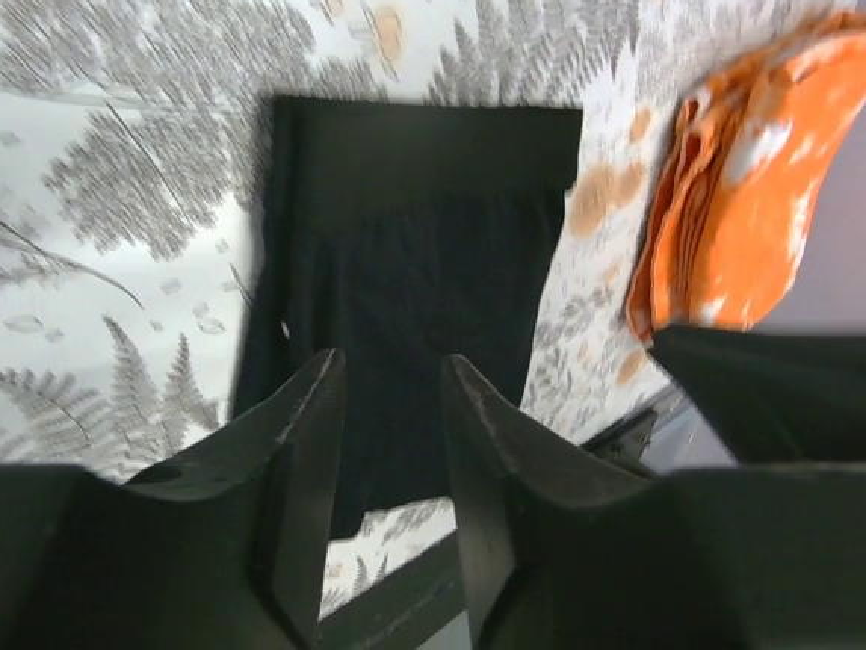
the orange cloth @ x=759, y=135 left/right of gripper ... right
end effector tip to the black fabric @ x=413, y=219 distance (mm) ... 105
